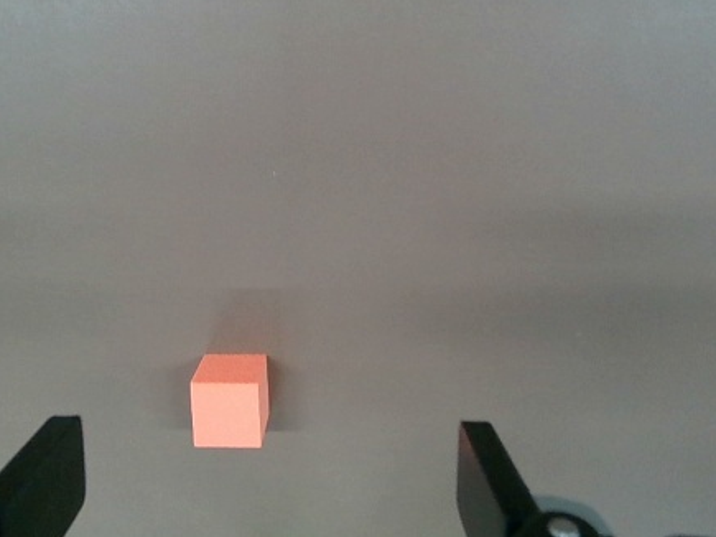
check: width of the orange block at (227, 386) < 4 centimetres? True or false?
false
